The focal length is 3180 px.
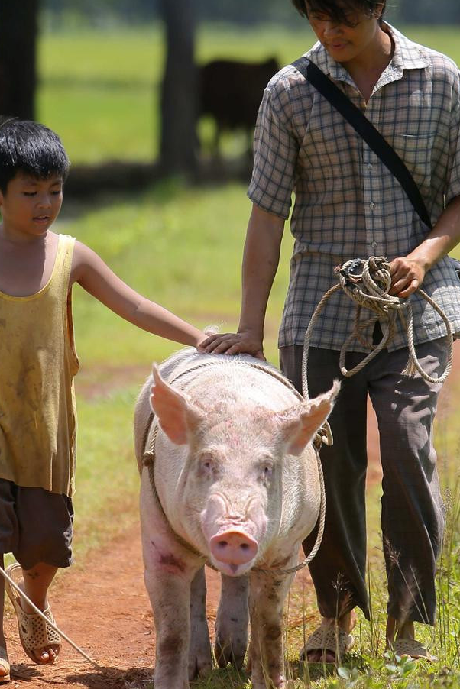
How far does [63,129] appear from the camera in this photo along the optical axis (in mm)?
51273

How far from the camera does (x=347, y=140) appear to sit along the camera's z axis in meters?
10.1

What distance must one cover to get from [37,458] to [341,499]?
40.1 inches

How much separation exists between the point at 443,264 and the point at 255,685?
1576 mm

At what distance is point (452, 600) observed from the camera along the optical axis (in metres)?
11.0

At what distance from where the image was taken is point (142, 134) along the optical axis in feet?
169

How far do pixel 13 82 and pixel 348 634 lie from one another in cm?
2741

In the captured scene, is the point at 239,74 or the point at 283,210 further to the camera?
the point at 239,74

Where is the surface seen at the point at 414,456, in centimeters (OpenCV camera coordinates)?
(58, 35, 998)

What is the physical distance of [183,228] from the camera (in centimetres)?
3053

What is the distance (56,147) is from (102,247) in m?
18.5

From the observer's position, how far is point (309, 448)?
9777 millimetres

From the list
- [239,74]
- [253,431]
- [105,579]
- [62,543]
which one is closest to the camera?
[253,431]

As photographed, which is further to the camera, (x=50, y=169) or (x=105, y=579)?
(x=105, y=579)

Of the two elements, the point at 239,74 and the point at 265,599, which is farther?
the point at 239,74

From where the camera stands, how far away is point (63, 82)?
7144 centimetres

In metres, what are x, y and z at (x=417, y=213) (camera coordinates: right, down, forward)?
(0.61, -0.42, 10.28)

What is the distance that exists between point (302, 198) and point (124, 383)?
30.9ft

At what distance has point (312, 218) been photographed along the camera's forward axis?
10470 millimetres

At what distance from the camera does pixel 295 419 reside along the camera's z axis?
30.0ft

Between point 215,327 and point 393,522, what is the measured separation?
1.00 metres

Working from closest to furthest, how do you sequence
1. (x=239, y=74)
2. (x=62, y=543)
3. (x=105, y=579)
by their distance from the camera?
(x=62, y=543) < (x=105, y=579) < (x=239, y=74)

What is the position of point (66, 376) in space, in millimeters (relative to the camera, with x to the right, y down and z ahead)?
(-549, 107, 10704)
